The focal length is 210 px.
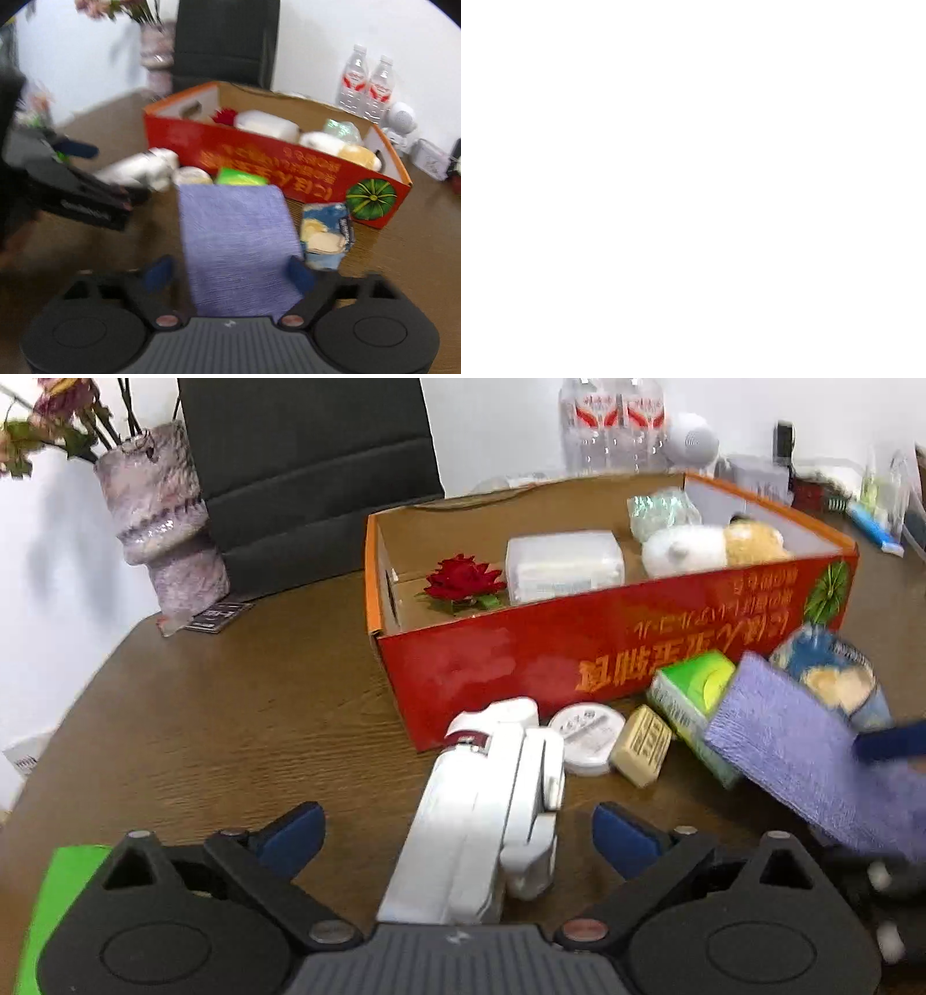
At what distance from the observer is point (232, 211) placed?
17.2 cm

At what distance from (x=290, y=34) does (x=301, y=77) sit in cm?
12.5

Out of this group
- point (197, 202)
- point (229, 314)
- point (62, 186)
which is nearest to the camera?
point (62, 186)

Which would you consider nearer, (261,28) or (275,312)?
(275,312)

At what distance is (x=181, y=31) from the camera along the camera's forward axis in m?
0.40

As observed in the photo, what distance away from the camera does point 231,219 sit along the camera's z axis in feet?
0.55

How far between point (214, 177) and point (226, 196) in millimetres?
88

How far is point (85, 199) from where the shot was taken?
108 millimetres

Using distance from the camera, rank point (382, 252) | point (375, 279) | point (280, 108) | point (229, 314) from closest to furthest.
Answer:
point (375, 279), point (229, 314), point (382, 252), point (280, 108)

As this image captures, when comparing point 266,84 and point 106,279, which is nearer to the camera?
point 106,279

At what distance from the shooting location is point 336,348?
0.04 meters

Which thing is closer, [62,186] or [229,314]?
[62,186]

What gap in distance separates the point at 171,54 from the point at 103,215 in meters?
0.56

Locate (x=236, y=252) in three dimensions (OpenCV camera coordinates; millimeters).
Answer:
(3, 33, 151)

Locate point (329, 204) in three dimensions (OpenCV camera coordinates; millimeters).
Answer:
(105, -3, 214)

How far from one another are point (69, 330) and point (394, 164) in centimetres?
32.3

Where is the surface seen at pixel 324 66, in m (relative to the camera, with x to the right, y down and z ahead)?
(0.235, -0.358, 0.419)

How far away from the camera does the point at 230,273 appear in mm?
141

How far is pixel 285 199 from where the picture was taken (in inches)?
9.38

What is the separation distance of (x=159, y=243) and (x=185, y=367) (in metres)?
0.16

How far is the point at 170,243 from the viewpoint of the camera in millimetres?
188

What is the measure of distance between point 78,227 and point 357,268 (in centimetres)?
29.2

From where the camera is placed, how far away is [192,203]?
0.17 metres
